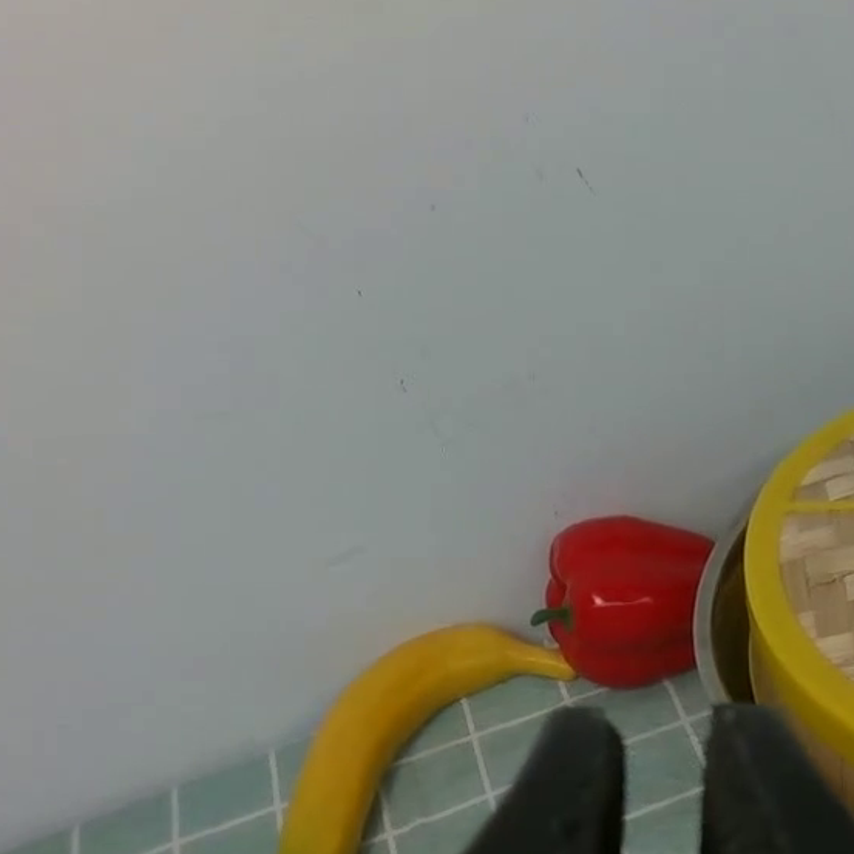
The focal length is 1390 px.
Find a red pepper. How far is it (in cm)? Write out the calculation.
Location: (629, 564)
Opposite edges: (606, 684), (632, 517)
Span in the image = √((632 - 606)² + (684 - 517)²) = 169 px
Actual span ≈ 7.7 cm
Depth = focal length × actual span / span in the image = 1390 × 7.7 / 169 = 63.3 cm
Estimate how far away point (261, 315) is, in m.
0.560
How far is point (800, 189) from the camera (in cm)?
61.6
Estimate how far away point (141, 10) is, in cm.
48.4
